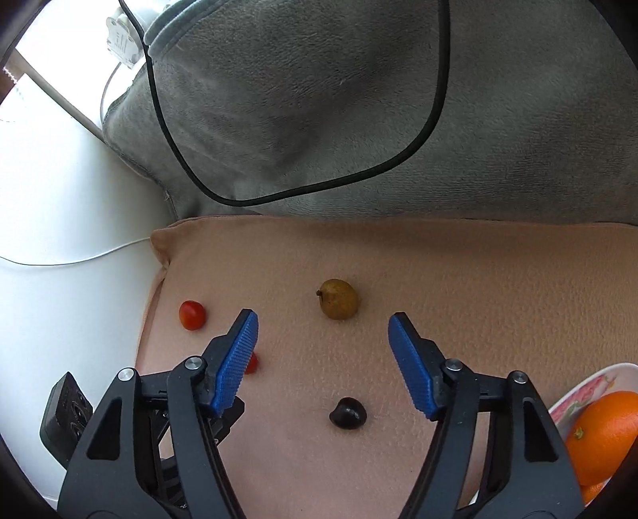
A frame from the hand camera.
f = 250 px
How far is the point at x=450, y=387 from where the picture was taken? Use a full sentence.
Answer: Relative to the camera, the point at x=450, y=387 sits at a depth of 0.062 meters.
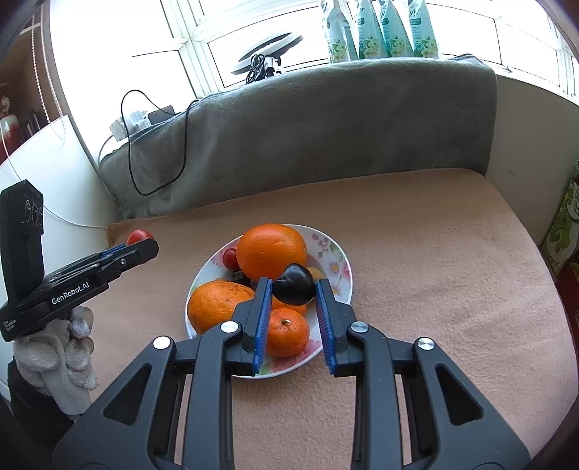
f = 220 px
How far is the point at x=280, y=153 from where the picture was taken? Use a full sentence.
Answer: Relative to the camera, the point at x=280, y=153 sits at a depth of 0.313 meters.
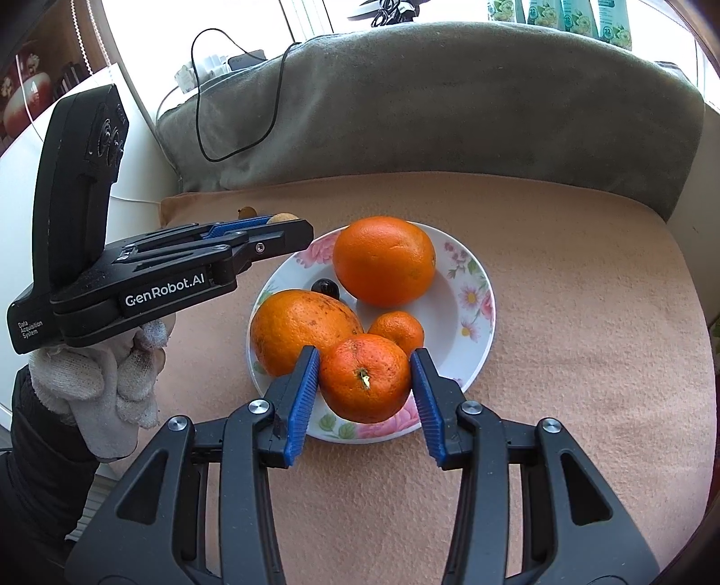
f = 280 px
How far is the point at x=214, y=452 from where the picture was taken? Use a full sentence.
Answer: Relative to the camera, the point at x=214, y=452 sits at a depth of 0.061 meters.
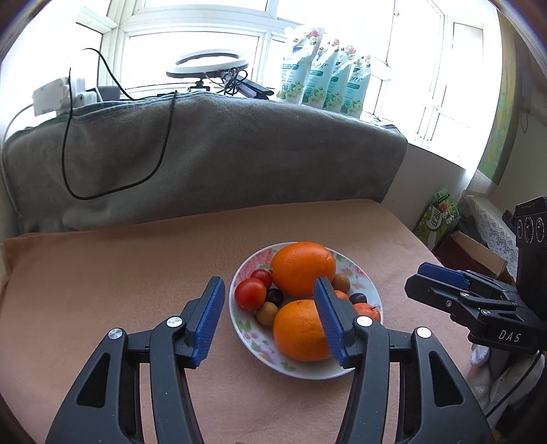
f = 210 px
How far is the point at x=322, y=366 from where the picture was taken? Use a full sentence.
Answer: Relative to the camera, the point at x=322, y=366 sits at a depth of 0.163 meters.
